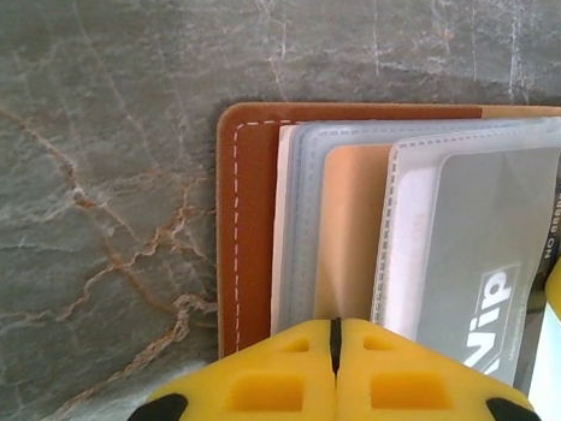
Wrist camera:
**Question:** How far into the scene is the orange card near [354, 230], counting from the camera?
**Answer:** 9.1 cm

**Question:** How far laterally do the gripper fingers have to travel to be aligned with the card holder near [244, 239]?
**Answer:** left by 1.7 cm

**Question:** The plastic sleeves near [299, 193] — how much sideways and how much up or down to line up?
**Answer:** left by 0.7 cm, up by 3.0 cm

**Question:** Q: lateral offset of the orange card near [354, 230] from the end effector's fingertips.
**Answer:** right by 0.4 cm

**Question:** Teleop check — nudging the hand 2 cm forward, would it still be short of the plastic sleeves near [299, 193]? Answer yes or no.
**Answer:** no

